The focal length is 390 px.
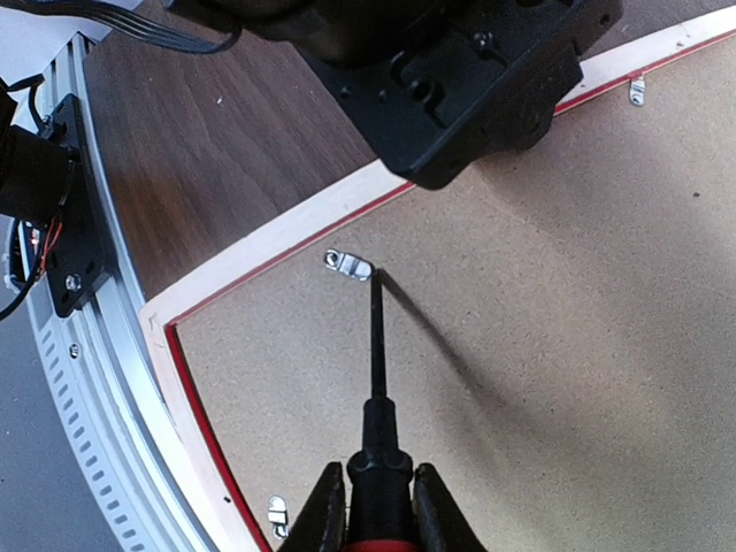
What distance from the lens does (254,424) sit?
167 mm

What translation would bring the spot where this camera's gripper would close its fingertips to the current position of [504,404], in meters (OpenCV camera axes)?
(0.051, -0.002, 0.053)

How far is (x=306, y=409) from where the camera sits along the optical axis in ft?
0.53

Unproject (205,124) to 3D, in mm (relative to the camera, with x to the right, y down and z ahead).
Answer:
(-104, -92, 213)

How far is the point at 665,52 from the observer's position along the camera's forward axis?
139mm

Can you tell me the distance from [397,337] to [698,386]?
0.457 feet

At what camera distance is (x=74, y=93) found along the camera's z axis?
262mm

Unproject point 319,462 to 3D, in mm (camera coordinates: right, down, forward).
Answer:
(-24, 83, 157)

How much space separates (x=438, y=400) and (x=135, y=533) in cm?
22.1

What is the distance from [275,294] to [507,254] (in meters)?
0.10

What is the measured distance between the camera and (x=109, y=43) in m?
0.26

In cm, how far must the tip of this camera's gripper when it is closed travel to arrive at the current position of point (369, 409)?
2.0

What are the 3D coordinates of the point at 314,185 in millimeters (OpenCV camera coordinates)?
(-29, -44, 190)

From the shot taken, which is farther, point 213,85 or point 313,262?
point 213,85

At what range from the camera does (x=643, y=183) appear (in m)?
0.14

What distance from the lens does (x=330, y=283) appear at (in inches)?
6.65

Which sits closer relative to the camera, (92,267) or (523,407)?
(523,407)

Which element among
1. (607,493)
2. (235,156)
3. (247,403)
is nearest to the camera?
(607,493)

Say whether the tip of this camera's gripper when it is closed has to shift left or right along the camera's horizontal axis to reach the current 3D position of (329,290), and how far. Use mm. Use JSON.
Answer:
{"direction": "left", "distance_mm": 21}

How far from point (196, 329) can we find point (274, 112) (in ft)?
0.41

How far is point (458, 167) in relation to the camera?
3.21 inches

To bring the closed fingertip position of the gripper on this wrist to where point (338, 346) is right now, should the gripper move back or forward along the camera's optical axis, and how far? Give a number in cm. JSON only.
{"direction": "forward", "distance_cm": 7.2}

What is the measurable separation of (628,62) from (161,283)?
27.7 cm

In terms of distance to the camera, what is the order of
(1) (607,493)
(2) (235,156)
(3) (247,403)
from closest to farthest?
(1) (607,493)
(3) (247,403)
(2) (235,156)

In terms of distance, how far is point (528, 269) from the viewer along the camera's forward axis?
15.1 centimetres

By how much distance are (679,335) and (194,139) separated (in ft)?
0.91

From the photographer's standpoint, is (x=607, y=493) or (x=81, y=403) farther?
(x=81, y=403)
